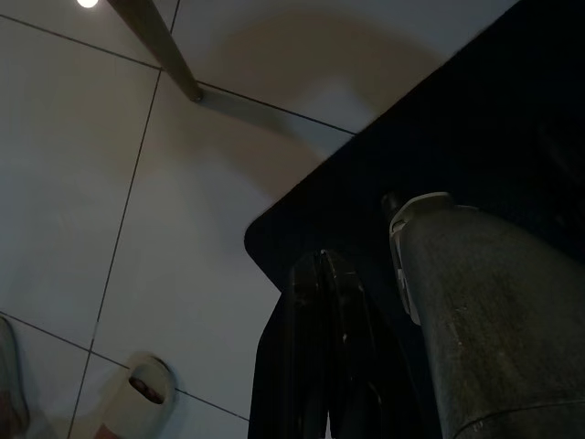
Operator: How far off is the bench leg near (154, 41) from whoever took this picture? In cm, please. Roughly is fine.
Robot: 35 cm
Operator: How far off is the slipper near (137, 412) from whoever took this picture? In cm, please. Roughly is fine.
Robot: 61 cm
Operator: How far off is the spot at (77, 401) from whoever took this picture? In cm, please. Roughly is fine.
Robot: 68 cm
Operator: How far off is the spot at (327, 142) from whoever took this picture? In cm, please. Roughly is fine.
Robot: 57 cm
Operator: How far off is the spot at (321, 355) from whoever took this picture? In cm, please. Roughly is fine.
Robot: 7 cm
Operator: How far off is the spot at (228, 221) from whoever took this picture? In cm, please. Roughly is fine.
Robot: 60 cm
